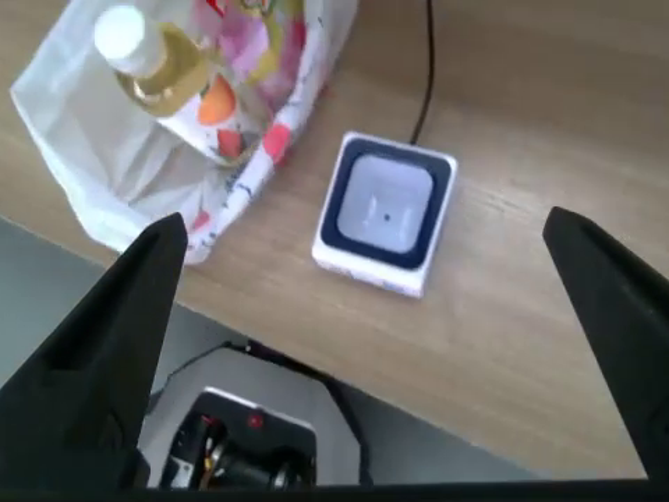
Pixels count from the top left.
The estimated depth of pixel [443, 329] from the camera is 39.7 centimeters.
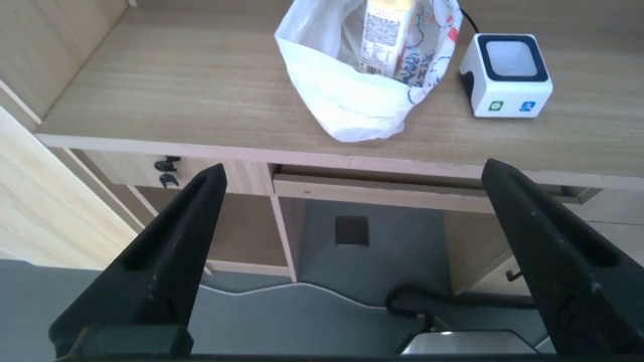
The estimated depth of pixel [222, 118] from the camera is 47.1 centimeters.
